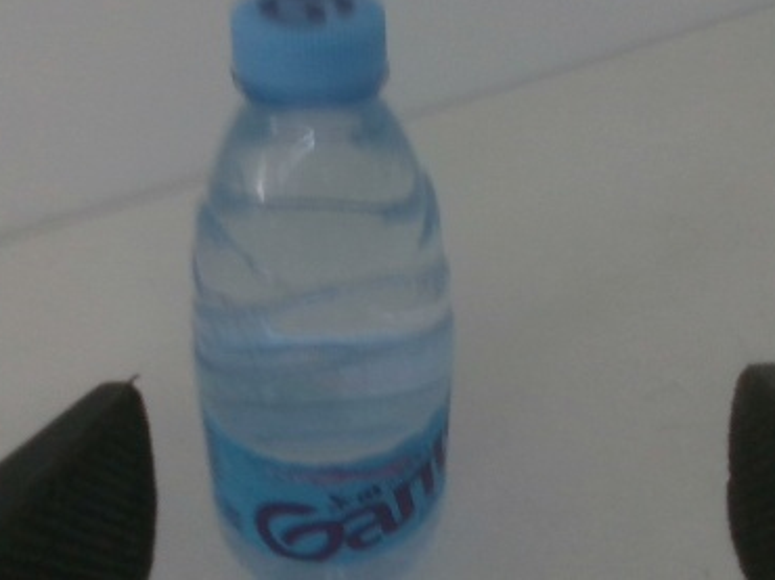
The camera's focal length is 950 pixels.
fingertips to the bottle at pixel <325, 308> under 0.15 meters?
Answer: Yes.
